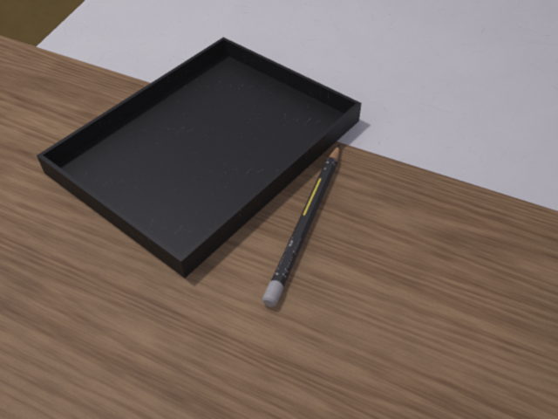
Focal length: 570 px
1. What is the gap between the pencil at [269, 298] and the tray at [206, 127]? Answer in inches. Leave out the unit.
0.2
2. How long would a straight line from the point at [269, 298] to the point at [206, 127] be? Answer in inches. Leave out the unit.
5.4
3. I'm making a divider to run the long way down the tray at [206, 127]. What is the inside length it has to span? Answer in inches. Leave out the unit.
6.1
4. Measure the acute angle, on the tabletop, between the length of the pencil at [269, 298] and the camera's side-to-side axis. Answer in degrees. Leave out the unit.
69
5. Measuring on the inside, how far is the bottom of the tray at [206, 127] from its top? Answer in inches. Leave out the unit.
0.5
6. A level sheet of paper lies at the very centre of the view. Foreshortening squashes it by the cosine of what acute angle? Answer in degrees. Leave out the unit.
41
